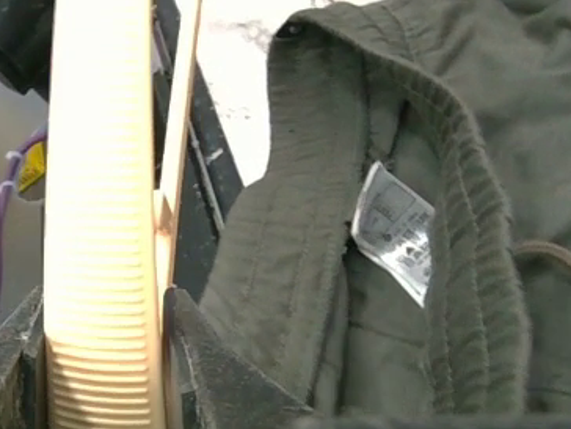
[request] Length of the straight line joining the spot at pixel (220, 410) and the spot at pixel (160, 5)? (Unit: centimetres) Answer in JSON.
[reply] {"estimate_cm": 52.2}
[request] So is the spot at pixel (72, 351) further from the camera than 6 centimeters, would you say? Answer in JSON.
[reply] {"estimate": true}
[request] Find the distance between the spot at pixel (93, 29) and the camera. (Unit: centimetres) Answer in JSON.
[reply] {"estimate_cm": 11.9}
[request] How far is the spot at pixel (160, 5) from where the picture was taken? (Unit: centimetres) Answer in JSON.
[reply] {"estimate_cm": 55.4}
